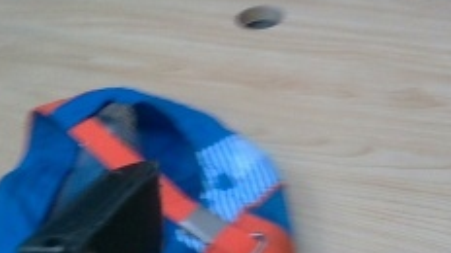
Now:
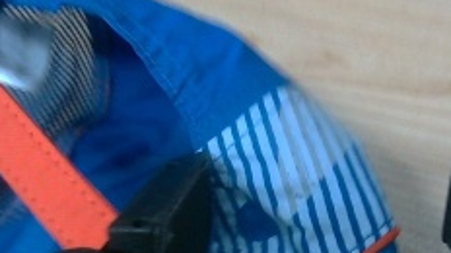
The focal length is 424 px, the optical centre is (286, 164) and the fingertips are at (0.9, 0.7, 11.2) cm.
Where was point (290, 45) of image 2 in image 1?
[240, 125]
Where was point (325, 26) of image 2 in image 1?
[258, 115]
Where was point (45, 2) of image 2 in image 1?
[130, 101]
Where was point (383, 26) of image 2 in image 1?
[289, 114]
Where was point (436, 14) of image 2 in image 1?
[316, 107]
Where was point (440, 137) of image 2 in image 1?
[317, 164]
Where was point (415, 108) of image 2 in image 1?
[305, 152]
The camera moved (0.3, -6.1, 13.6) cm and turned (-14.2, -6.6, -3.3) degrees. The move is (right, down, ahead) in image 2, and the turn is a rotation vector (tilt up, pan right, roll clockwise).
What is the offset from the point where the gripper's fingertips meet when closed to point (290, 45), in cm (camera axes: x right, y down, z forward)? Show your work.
Match in image 1: (240, 125)
Lens distortion: small
With the camera's turn undone = (240, 125) rotated by (14.2, 6.6, 3.3) degrees = (294, 13)
Disparity in y = 13 - 45 = -32 px
Pixels from centre = 13 - 164 = -151 px
Depth = (focal length * move down - pixels from centre * move ahead) / disparity = (424 * (-6.1) - (-151) * 13.6) / (-32) = (-2586.4 - (-2053.6)) / (-32) = -532.8 / (-32) = 16.6 cm
Right of the camera = (x - centre x) * depth / focal length = (290 - 286) * 16.6 / 424 = 0.2 cm
Down from the camera = (y - centre y) * depth / focal length = (45 - 164) * 16.6 / 424 = -4.7 cm
Offset = (right, down, depth) - fingertips = (0.2, -4.7, 16.6) - (0.9, 0.7, 11.2) = (-0.7, -5.4, 5.4) cm
Between the fingers? no
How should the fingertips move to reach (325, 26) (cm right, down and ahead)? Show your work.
Match in image 1: (258, 115)
Lens distortion: small
With the camera's turn undone = (258, 115) rotated by (14.2, 6.6, 3.3) degrees = (313, 3)
Disparity in y = 3 - 26 = -23 px
Pixels from centre = 3 - 164 = -161 px
Depth = (focal length * move down - pixels from centre * move ahead) / disparity = (424 * (-6.1) - (-161) * 13.6) / (-23) = (-2586.4 - (-2189.6)) / (-23) = -396.8 / (-23) = 17.3 cm
Right of the camera = (x - centre x) * depth / focal length = (325 - 286) * 17.3 / 424 = 1.6 cm
Down from the camera = (y - centre y) * depth / focal length = (26 - 164) * 17.3 / 424 = -5.6 cm
Offset = (right, down, depth) - fingertips = (1.6, -5.6, 17.3) - (0.9, 0.7, 11.2) = (0.7, -6.3, 6.1) cm
Between the fingers? no
